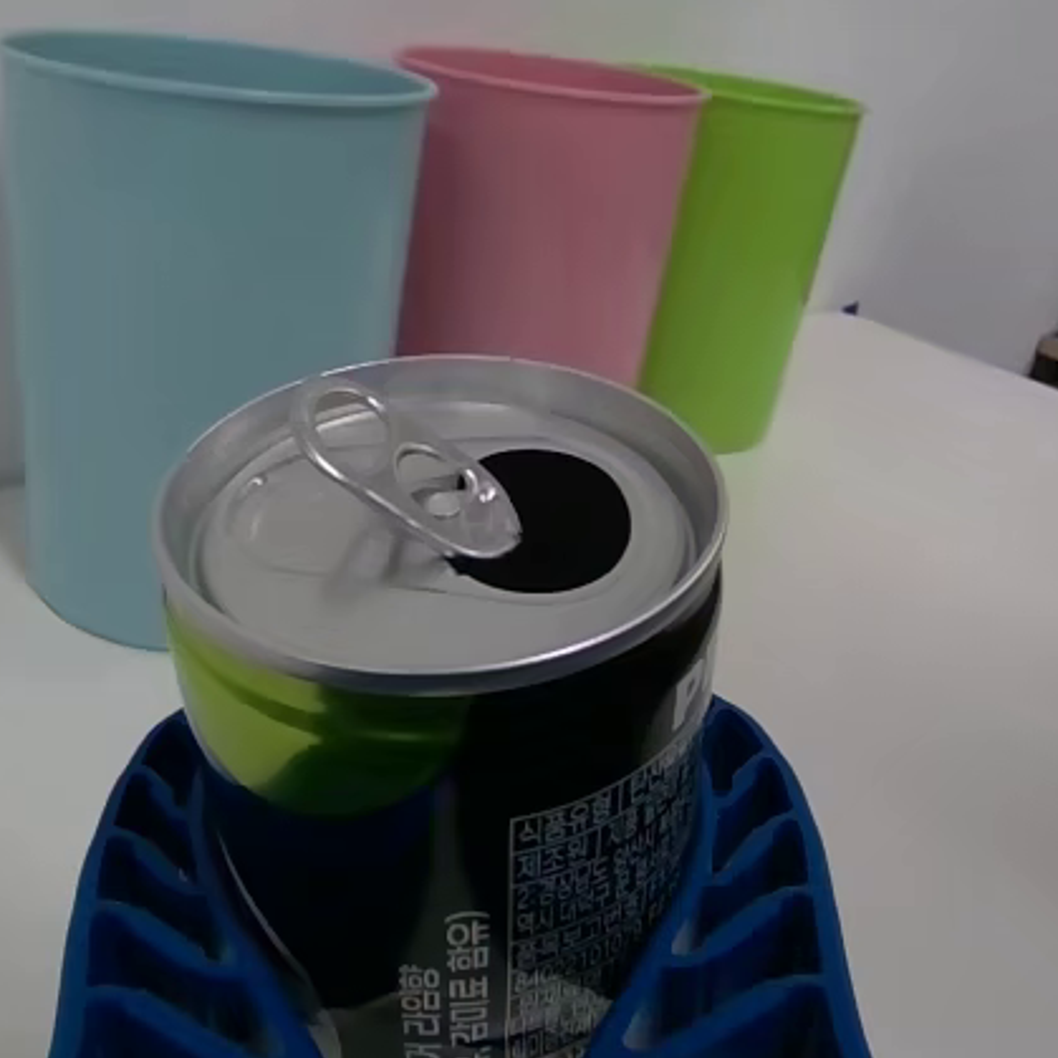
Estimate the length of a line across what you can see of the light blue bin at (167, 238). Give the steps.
True size: about 14.2 cm
Edge pixels: (17, 334), (391, 352)
Apparent size = sqrt((391 - 17)^2 + (352 - 334)^2) = 374 px
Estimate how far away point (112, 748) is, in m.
0.344
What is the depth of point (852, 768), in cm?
38.4
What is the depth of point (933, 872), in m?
0.341
